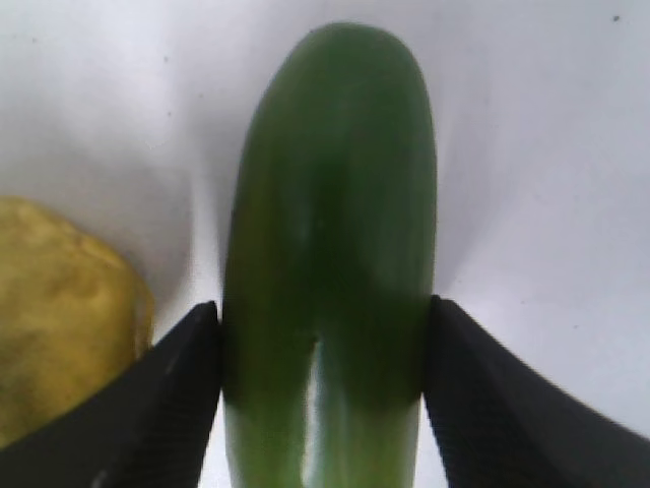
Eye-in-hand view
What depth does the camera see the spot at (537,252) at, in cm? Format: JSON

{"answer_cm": 12.4}

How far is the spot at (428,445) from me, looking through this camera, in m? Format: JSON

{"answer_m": 0.151}

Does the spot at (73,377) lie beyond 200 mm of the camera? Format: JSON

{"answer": false}

